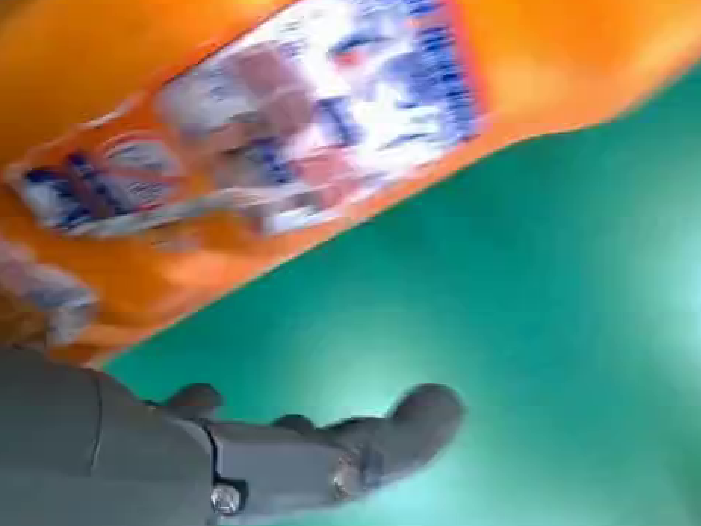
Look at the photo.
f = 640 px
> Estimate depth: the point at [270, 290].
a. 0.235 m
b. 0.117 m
a. 0.235 m
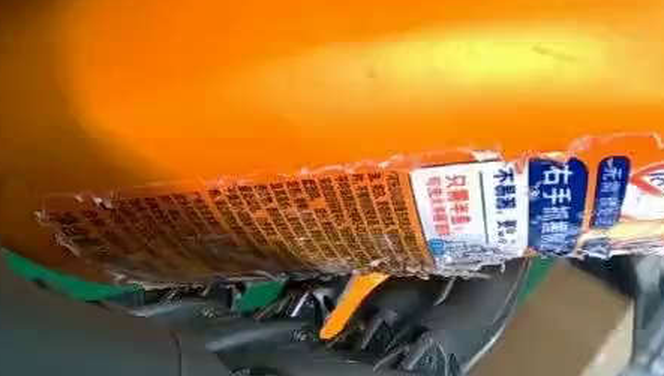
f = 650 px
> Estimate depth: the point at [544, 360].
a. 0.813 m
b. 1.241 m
a. 0.813 m
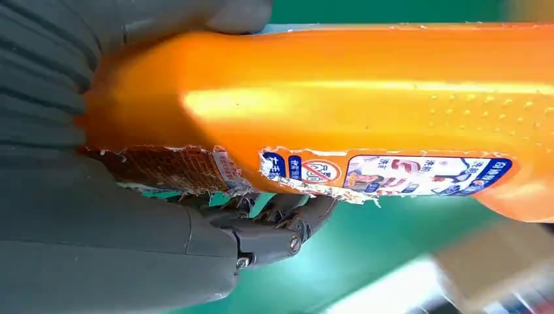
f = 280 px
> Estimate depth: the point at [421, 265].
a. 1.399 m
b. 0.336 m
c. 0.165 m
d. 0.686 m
d. 0.686 m
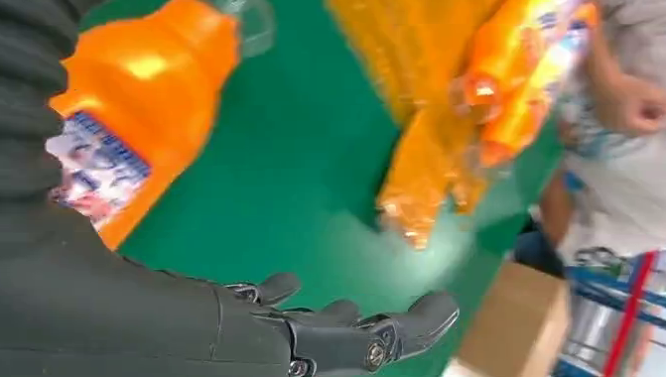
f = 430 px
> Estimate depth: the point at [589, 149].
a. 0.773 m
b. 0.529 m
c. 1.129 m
a. 0.773 m
